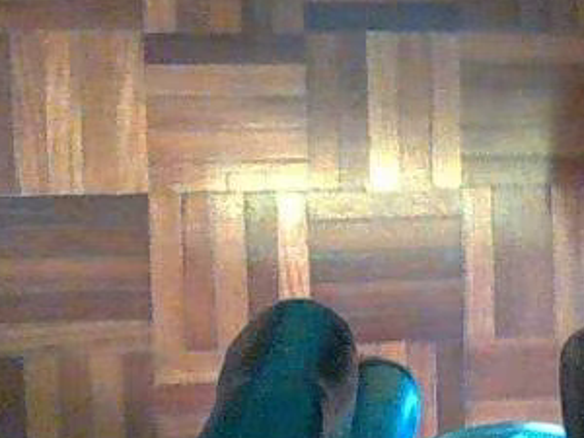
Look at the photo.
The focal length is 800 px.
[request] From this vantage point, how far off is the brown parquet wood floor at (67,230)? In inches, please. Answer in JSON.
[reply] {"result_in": 24.6}
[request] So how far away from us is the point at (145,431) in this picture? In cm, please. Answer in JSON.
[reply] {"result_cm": 60.6}
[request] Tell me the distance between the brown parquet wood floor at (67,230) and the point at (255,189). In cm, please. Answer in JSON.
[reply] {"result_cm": 14.4}
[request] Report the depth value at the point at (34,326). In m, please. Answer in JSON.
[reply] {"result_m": 0.617}
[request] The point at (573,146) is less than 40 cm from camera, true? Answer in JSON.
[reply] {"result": false}
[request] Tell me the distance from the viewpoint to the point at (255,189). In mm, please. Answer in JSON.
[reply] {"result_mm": 624}
